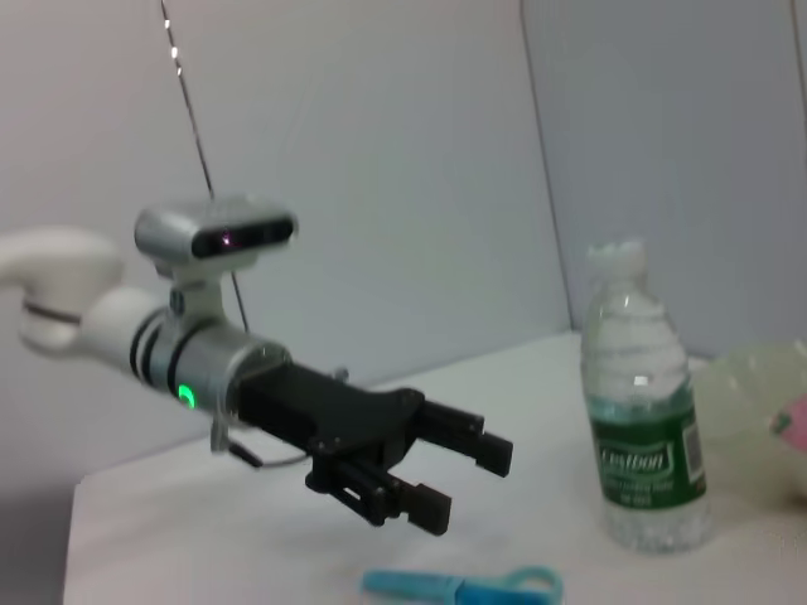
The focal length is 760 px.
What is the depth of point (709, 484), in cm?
50.0
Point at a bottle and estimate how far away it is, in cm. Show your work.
Location: (639, 430)
Edges: (612, 245), (666, 551)
Size in the image = √((666 - 612)² + (551 - 245)²) = 311 px
Physical size ≈ 17.5 cm
Distance = focal length × physical size / size in the image = 760 × 17.5 / 311 = 42.8 cm
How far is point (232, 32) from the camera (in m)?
0.793
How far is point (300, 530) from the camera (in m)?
0.558
